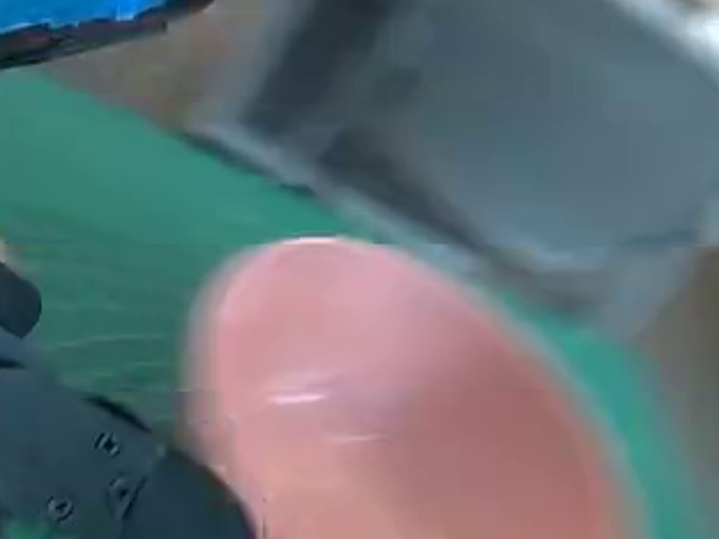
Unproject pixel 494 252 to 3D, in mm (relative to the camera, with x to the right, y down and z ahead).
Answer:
(184, -27, 1306)

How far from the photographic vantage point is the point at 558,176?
121.5 centimetres

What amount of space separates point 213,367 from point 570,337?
1.308 feet

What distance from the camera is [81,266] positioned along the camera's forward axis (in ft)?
1.51

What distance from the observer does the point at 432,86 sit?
3.769ft

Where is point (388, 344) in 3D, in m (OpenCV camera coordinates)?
(0.013, 0.035, 0.451)

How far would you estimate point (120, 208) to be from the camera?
0.51m

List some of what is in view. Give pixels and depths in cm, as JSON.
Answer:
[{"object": "bowl", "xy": [422, 471], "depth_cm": 44.4}]

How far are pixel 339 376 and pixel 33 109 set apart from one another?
24.9cm

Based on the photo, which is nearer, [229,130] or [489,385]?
[489,385]

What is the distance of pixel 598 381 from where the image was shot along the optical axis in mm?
672

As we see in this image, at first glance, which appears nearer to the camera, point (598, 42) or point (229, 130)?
point (598, 42)

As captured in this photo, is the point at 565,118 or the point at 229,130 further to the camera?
the point at 229,130

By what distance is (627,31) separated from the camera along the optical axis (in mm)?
1076

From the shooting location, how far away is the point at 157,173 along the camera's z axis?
54.7cm

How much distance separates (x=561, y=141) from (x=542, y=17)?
0.17 metres

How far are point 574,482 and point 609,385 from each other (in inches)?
10.85

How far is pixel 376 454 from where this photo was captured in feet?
1.47
